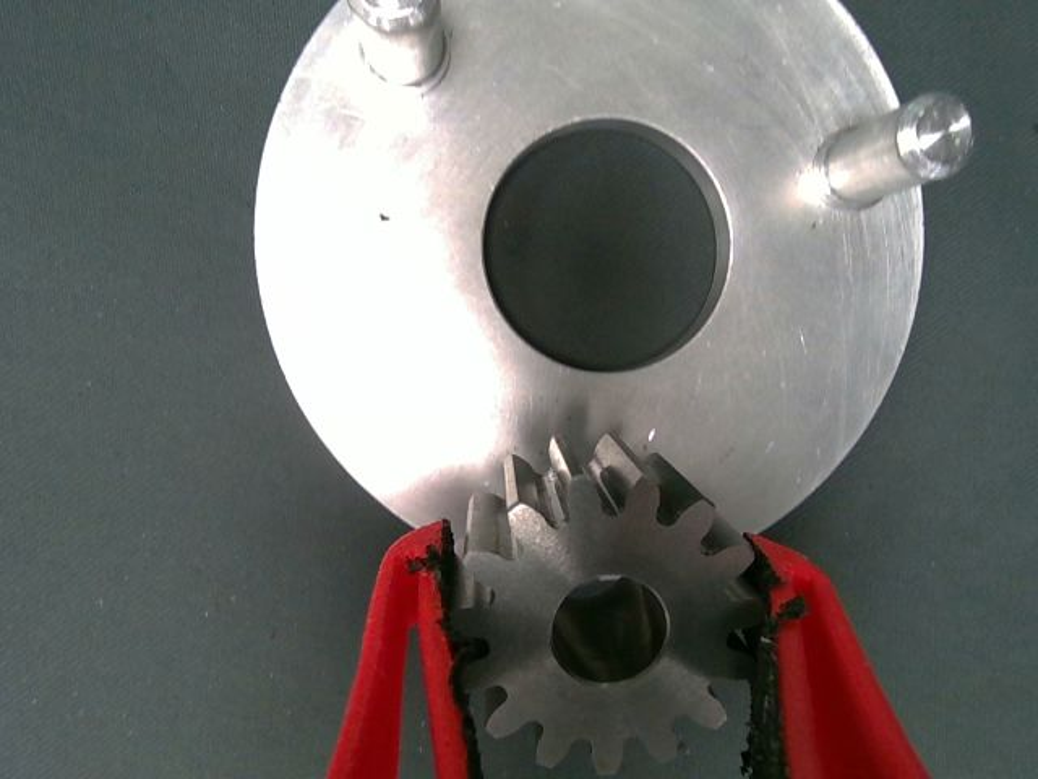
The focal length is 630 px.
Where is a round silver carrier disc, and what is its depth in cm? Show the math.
Location: (409, 369)
Edges: (258, 265), (920, 265)
Apparent size = 920 - 258 = 662 px
Physical size ≈ 13.2 cm
Distance = focal length × physical size / apparent size = 630 × 13.2 / 662 = 12.6 cm
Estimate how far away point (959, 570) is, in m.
0.148
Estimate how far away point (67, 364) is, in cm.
12.1
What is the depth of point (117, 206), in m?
0.119
